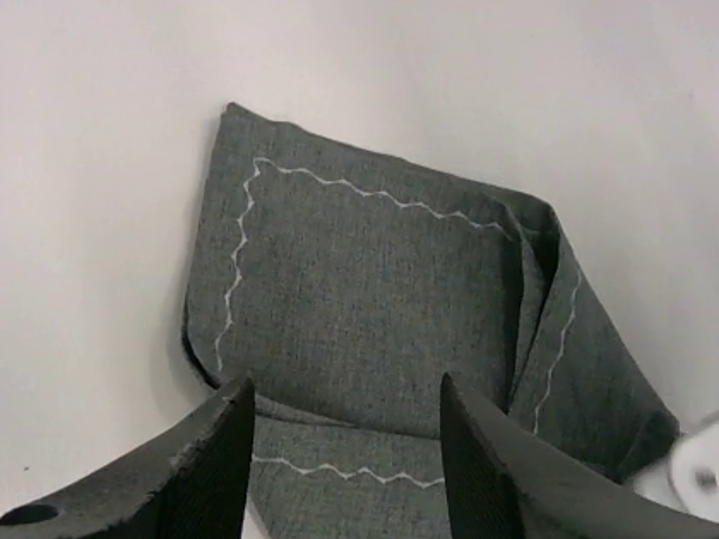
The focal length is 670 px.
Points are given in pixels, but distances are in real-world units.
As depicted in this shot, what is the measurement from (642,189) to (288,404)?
0.287m

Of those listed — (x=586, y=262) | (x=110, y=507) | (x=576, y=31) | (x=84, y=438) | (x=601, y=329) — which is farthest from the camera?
(x=576, y=31)

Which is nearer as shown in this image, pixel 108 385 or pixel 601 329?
pixel 108 385

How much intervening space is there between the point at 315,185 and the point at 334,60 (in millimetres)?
89

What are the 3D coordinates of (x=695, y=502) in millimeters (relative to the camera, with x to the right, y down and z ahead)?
(108, 75, 212)

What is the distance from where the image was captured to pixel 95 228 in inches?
12.29

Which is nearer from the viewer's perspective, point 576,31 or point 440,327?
point 440,327

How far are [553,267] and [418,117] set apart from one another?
11.9 centimetres

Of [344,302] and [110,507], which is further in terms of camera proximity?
[344,302]

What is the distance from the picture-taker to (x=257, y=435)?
30.7 centimetres

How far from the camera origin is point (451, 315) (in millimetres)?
353

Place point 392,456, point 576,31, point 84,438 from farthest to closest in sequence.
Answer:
point 576,31
point 392,456
point 84,438

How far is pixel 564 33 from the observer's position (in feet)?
1.544

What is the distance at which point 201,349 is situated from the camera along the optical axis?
306mm

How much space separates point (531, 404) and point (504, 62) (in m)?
0.223

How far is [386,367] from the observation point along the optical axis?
1.102 feet

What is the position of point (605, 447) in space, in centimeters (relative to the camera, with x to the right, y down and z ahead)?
(13.7, 10.0, 37.1)

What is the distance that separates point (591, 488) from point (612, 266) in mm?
360

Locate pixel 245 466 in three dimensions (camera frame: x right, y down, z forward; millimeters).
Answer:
(-23, 40, 134)

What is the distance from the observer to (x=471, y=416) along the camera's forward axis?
119 millimetres

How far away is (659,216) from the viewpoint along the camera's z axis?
0.452 meters

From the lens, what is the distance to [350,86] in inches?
15.40

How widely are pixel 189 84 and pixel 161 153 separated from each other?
0.143 feet
